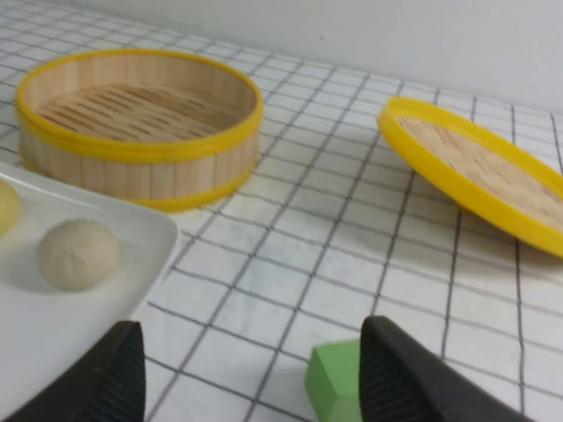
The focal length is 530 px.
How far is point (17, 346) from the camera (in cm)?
31.3
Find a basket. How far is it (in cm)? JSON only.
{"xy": [139, 118], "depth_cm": 52.6}
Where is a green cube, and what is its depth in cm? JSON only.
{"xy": [332, 378], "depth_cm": 27.2}
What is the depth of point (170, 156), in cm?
41.1
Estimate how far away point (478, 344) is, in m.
0.348
